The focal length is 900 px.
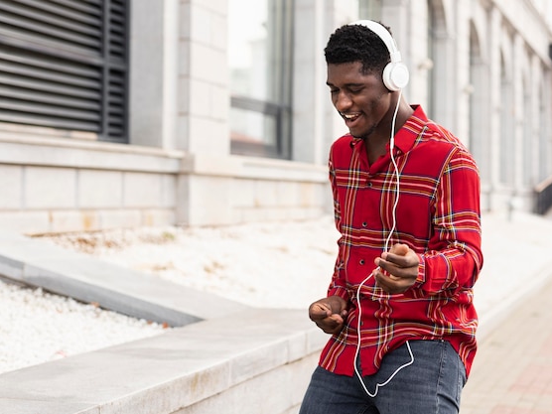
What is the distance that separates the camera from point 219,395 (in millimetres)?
4165

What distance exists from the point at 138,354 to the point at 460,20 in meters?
19.1

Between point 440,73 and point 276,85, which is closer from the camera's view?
point 276,85

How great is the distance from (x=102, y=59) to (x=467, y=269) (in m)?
8.28

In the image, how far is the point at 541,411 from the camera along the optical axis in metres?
6.19

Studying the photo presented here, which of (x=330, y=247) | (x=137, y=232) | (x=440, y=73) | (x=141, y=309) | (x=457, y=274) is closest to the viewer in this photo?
(x=457, y=274)

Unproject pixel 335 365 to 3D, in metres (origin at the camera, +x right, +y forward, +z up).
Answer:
(0.17, 2.60, -0.46)

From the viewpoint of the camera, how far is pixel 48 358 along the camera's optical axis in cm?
478

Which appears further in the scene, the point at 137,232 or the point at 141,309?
the point at 137,232

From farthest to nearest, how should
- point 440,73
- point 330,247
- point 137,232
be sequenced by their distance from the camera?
point 440,73
point 330,247
point 137,232

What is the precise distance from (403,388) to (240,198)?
9.09 metres

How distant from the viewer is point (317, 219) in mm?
13639

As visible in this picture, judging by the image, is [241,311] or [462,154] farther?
[241,311]

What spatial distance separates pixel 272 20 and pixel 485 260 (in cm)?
489

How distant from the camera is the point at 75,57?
9661 mm

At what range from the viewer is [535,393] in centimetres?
671

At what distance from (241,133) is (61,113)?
4064 mm

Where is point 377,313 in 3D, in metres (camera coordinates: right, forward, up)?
(0.28, 2.51, -0.30)

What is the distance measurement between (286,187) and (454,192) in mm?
10425

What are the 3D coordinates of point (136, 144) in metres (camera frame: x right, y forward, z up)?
(-1.60, 10.39, 0.72)

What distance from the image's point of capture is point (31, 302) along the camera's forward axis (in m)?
5.82

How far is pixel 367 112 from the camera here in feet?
8.19

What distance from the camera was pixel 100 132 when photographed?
1011cm
